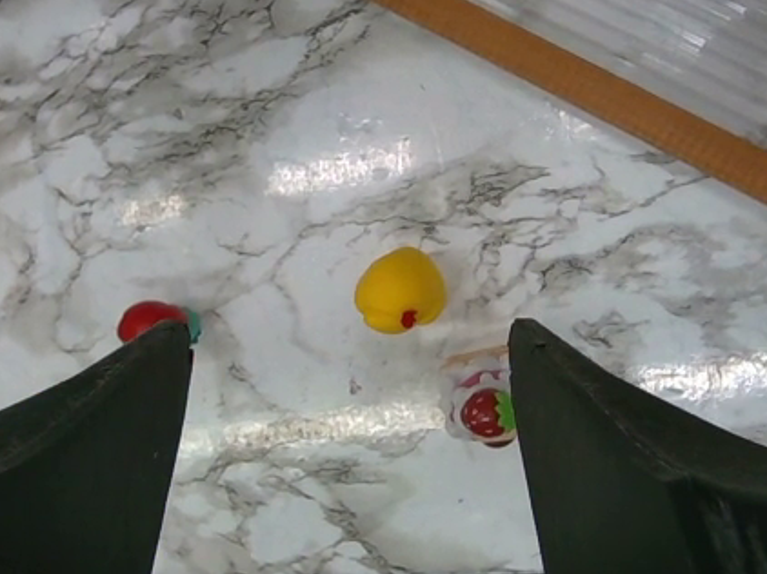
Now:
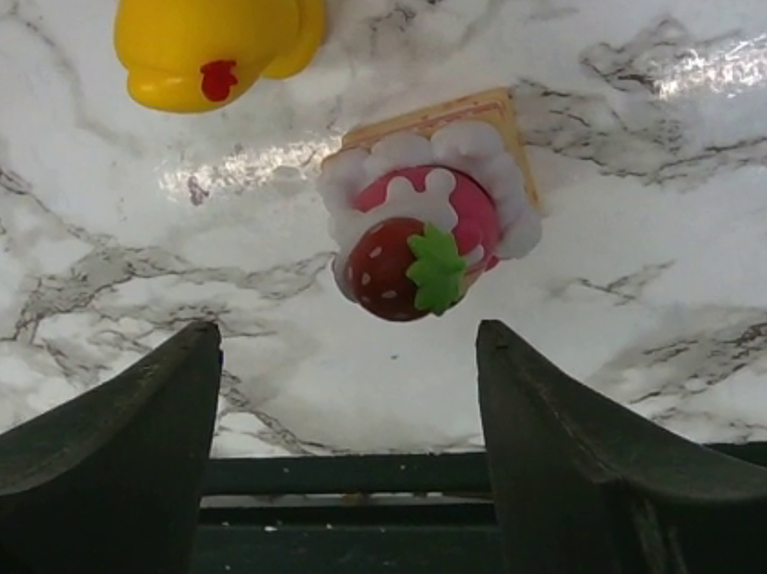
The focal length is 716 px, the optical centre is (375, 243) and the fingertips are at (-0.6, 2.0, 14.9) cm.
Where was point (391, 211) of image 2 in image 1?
[484, 386]
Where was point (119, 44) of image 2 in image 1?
[358, 298]
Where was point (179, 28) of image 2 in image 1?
[395, 292]
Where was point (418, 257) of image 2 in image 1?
[500, 402]
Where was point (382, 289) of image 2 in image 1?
[482, 416]
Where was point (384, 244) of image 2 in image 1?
[483, 396]
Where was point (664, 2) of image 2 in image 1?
[612, 304]
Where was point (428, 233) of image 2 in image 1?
[504, 393]
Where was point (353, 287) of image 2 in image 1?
[464, 419]
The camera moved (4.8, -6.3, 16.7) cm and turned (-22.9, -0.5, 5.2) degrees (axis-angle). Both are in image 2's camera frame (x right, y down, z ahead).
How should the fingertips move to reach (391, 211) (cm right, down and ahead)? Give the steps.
Match in image 1: (484, 386)
Lens distortion: small
Corrected for the turn = (484, 386) rotated by (22.9, 0.5, -5.2) degrees = (490, 85)
Parallax in y = 85 - 211 = -126 px
Pixels from centre = 85 - 243 = -158 px
Depth = (focal length · move down - pixels from centre · move ahead) / parallax = (716 · (-6.3) - (-158) · 16.7) / (-126) = (-4510.8 - (-2638.6)) / (-126) = -1872.2 / (-126) = 14.9 cm
Right of the camera = (x - centre x) · depth / focal length = (391 - 375) · 14.9 / 716 = 0.3 cm
Down from the camera = (y - centre y) · depth / focal length = (211 - 243) · 14.9 / 716 = -0.7 cm
From the fingertips = (right, down, depth) - fingertips = (0.3, -0.7, 14.9) - (-0.6, 2.0, 14.9) = (0.9, -2.7, 0.0) cm
Between the fingers? no
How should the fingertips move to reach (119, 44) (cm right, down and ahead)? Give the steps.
Match in image 1: (358, 298)
Lens distortion: small
Corrected for the turn = (358, 298) rotated by (22.9, 0.5, -5.2) degrees = (355, 5)
Parallax in x = 355 - 119 = 236 px
Pixels from centre = 355 - 375 = -20 px
Depth = (focal length · move right - pixels from centre · move ahead) / parallax = (716 · 4.8 - (-20) · 16.7) / 236 = (3436.8 - (-334)) / 236 = 3770.8 / 236 = 16.0 cm
Right of the camera = (x - centre x) · depth / focal length = (119 - 375) · 16.0 / 716 = -5.7 cm
Down from the camera = (y - centre y) · depth / focal length = (44 - 243) · 16.0 / 716 = -4.4 cm
From the fingertips = (right, down, depth) - fingertips = (-5.7, -4.4, 16.0) - (-0.6, 2.0, 14.9) = (-5.1, -6.4, 1.1) cm
Between the fingers? no
